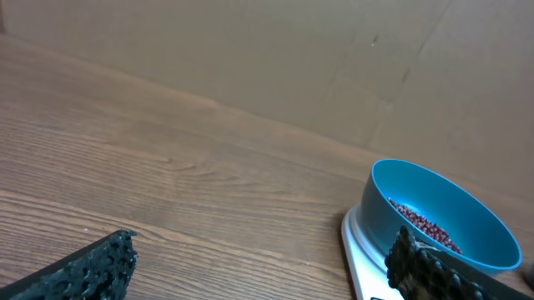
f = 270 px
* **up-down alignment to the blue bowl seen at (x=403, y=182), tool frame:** 0.138 meters down.
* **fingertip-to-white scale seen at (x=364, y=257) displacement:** 0.112 meters right, 0.176 meters down and 0.156 meters forward.
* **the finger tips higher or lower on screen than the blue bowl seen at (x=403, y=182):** Lower.
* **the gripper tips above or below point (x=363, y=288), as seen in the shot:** Above.
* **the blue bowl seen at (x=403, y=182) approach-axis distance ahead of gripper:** 0.257 meters.
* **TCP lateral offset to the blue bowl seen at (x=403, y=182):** 0.194 meters right.
